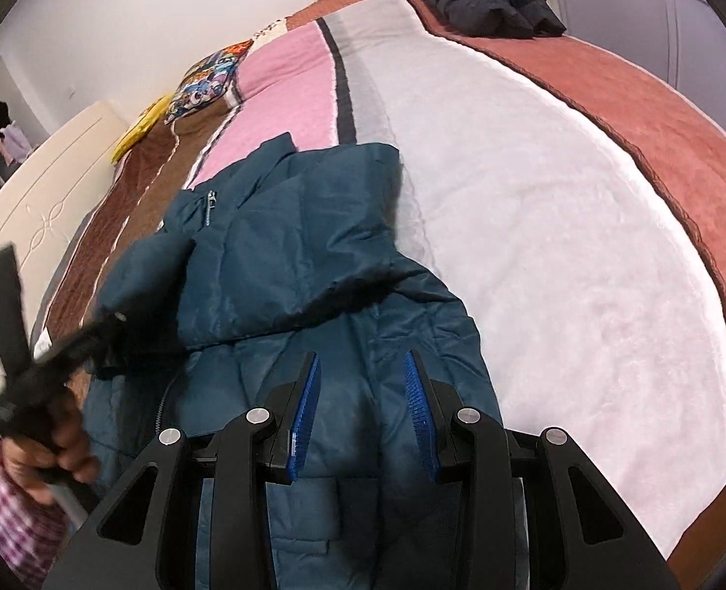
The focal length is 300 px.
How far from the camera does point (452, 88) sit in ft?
1.24

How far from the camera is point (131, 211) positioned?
68.9 centimetres

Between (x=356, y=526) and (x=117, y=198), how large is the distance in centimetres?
127.0

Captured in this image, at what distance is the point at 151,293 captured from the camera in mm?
224

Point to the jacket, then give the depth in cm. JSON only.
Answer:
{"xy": [317, 249], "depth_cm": 22.7}

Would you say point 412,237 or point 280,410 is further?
point 412,237

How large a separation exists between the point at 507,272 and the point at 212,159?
646 millimetres

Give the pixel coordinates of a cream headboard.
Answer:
[47,190]

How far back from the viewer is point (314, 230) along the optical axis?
239mm

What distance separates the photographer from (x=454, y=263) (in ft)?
0.73

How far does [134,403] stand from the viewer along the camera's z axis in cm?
23.8

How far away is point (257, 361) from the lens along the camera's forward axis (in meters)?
0.22

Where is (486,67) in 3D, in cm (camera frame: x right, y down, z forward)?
(22.8, -41.5, 39.6)

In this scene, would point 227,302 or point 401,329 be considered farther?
point 227,302

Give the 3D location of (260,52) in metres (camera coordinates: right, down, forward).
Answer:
(-0.395, -0.932, 0.819)

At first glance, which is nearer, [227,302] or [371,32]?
[227,302]

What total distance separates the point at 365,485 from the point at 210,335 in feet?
0.59

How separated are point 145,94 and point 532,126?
183.3 centimetres

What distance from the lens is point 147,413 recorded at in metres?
0.23
